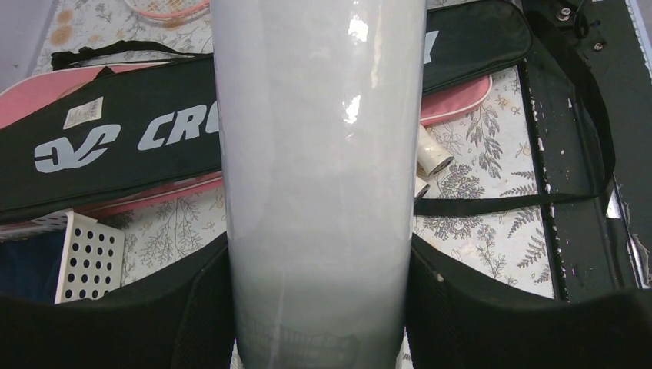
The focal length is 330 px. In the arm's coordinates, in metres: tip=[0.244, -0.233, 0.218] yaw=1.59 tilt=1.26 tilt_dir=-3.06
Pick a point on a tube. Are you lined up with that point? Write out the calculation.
Tube: at (320, 59)
Where the gripper would land if lowered straight down: (322, 229)
Error right in the image ≈ 0.015 m
Error up in the image ≈ 0.018 m
Image right, in the arm's axes = (cos(yaw), sin(yaw)) = (cos(1.59), sin(1.59)) = (-0.019, 1.000)
Image up, in the arm's axes = (-sin(yaw), cos(yaw)) = (-1.000, -0.019)
Move = error right × image right + error up × image up = 0.015 × (-0.019, 1.000) + 0.018 × (-1.000, -0.019) = (-0.018, 0.015) m
Goal = tip + move = (0.244, -0.233) + (-0.018, 0.015) = (0.226, -0.218) m
Distance to move = √((-0.018)² + 0.015²) = 0.023 m
Lined up (within 0.02 m)? 0.023 ≥ 0.02, so no
